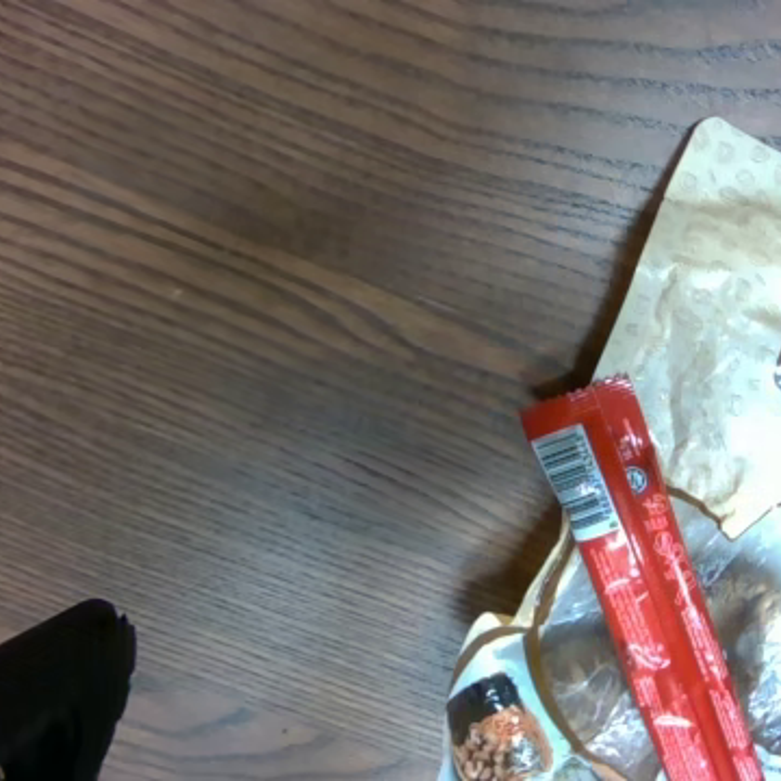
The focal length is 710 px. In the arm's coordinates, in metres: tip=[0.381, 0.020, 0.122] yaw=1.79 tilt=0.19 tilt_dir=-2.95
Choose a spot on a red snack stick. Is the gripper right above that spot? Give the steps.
Red snack stick: pixel (586, 426)
Going straight down, the gripper lands at: (485, 392)
Error right in the picture ≈ 0.029 m
Error up in the picture ≈ -0.004 m
Picture right, in the arm's axes = (cos(yaw), sin(yaw)) = (cos(1.79), sin(1.79)) = (-0.217, 0.976)
Picture up, in the arm's axes = (-sin(yaw), cos(yaw)) = (-0.976, -0.217)
Move = error right * picture right + error up * picture up = 0.029 * (-0.217, 0.976) + (-0.004) * (-0.976, -0.217) = (-0.002, 0.029) m
Goal = tip + move = (0.381, 0.020) + (-0.002, 0.029) = (0.379, 0.049) m
Distance to move = sqrt((-0.002)^2 + 0.029^2) = 0.029 m
Lined up (within 0.02 m)? 0.029 >= 0.02, so no
